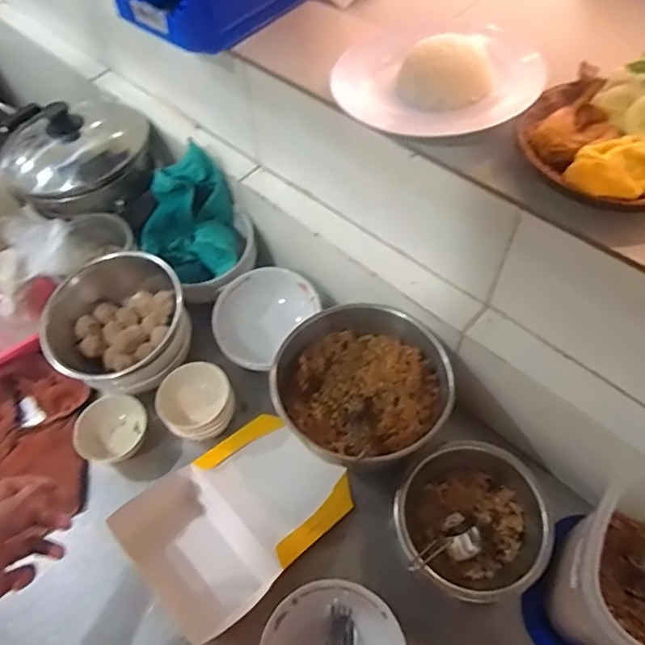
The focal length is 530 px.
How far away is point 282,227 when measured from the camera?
0.787m

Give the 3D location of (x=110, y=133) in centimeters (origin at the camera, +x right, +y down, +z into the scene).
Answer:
(-35.5, -31.6, 89.4)

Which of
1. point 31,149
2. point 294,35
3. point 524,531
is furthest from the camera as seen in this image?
point 31,149

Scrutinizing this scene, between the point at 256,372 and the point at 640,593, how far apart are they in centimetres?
52.3

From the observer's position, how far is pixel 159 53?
1.005 m

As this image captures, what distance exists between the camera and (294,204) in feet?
2.547

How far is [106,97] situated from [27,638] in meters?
0.855

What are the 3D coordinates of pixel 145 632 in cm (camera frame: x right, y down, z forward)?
(-20.7, 36.3, 62.5)

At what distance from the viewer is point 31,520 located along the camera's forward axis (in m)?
0.511

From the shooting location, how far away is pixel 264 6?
68.3cm

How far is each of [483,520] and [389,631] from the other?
168mm

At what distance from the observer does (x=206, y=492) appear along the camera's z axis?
699 mm

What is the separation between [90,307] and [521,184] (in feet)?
2.047

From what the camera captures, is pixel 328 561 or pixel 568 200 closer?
pixel 568 200

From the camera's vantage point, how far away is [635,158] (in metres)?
0.467

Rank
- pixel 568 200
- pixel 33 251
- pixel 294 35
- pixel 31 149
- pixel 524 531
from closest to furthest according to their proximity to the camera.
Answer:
pixel 568 200 → pixel 524 531 → pixel 294 35 → pixel 33 251 → pixel 31 149

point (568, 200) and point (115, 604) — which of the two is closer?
point (568, 200)

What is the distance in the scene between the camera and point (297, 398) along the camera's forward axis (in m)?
0.692

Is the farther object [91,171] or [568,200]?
[91,171]

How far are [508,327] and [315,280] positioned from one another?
0.888 feet

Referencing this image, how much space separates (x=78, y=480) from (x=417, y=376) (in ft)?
1.600

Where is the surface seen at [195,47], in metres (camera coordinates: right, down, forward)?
(-0.158, -0.342, 0.663)

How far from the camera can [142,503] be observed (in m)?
0.654
